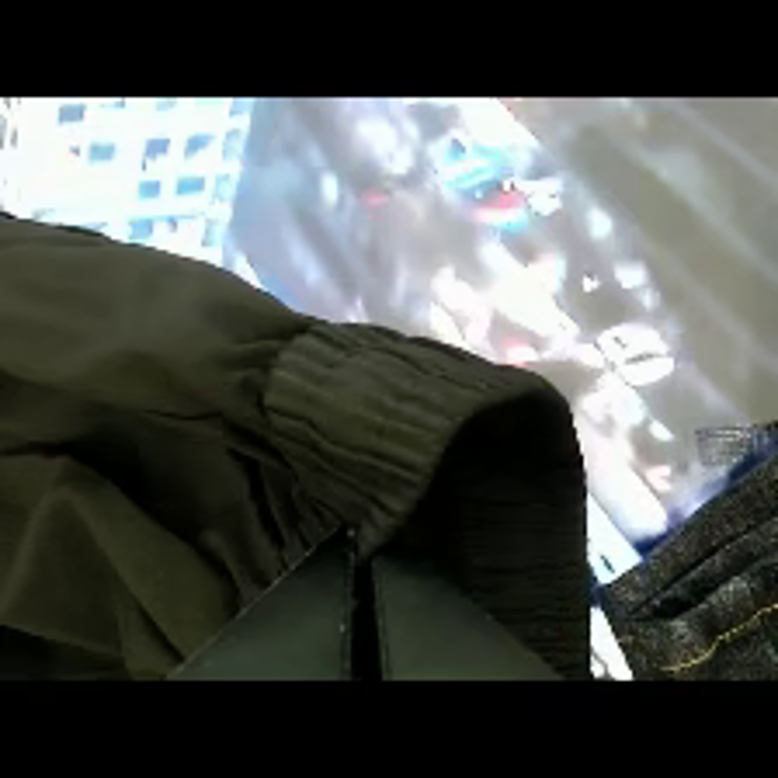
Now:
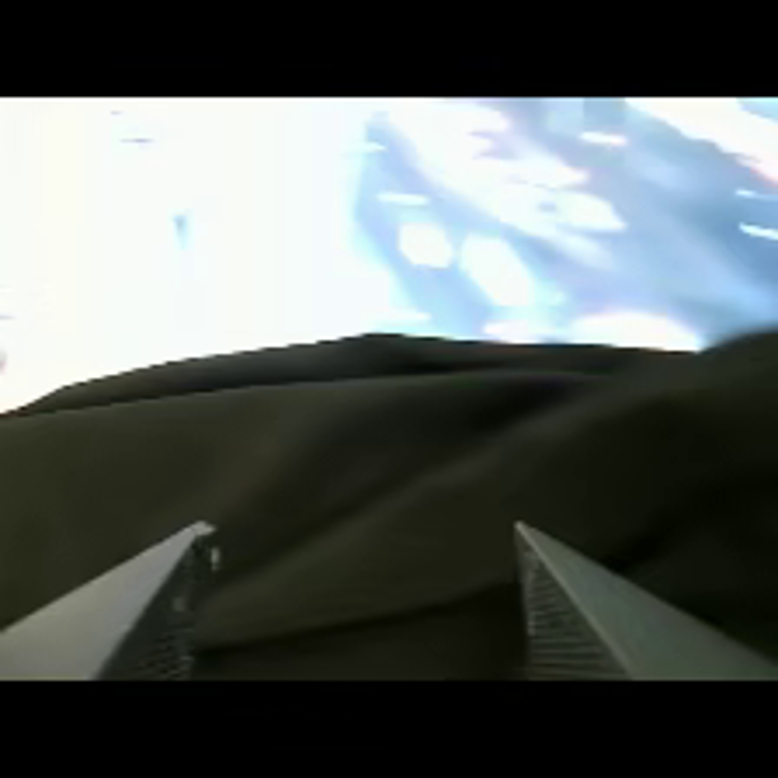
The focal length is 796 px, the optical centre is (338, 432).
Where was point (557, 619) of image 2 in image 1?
on the gripper
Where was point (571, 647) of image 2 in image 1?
on the gripper
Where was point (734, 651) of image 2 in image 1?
on the gripper
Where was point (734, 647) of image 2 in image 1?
on the gripper
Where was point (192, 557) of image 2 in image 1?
on the gripper
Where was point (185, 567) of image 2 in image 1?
on the gripper
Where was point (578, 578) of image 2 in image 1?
on the gripper
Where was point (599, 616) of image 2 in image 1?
on the gripper
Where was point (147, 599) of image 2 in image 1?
on the gripper
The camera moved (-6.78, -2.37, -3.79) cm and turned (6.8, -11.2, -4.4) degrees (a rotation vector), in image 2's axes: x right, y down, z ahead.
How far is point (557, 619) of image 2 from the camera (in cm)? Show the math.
In image 1: it moves with the camera, so can't triangulate
Estimated depth: about 14.0 cm
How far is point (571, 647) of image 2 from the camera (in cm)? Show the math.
In image 1: it moves with the camera, so can't triangulate
Estimated depth: about 13.5 cm
